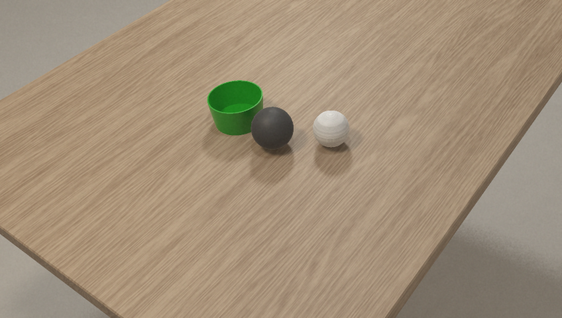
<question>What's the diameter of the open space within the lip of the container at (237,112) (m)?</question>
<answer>0.088</answer>
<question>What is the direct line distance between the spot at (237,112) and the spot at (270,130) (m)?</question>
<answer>0.074</answer>
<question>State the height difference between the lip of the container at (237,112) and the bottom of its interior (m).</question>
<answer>0.044</answer>
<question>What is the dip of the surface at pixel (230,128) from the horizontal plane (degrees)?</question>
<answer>82</answer>
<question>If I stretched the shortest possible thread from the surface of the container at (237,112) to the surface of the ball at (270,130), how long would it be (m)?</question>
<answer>0.014</answer>
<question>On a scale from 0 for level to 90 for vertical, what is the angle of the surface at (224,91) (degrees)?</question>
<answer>84</answer>
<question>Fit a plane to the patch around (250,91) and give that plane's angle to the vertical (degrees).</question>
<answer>6</answer>
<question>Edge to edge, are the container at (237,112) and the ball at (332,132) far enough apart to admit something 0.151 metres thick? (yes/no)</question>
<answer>no</answer>
